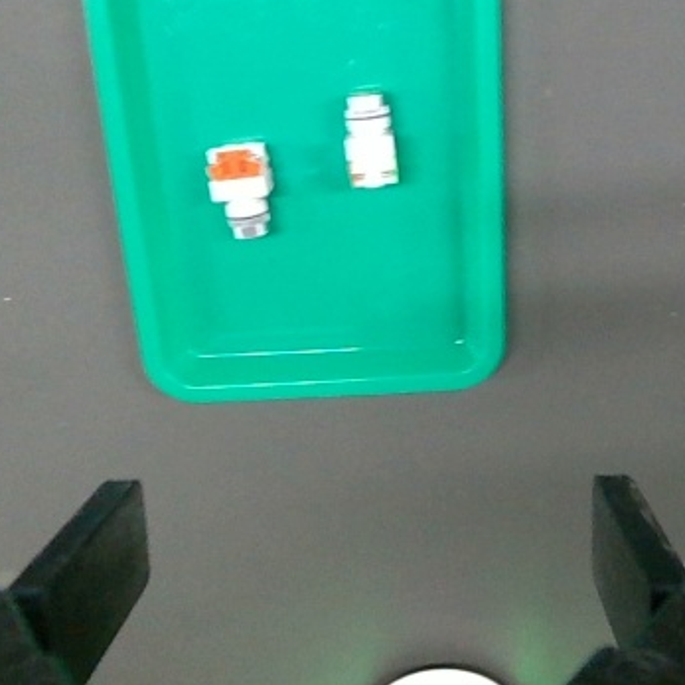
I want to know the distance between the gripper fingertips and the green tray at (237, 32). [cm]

42.2 centimeters

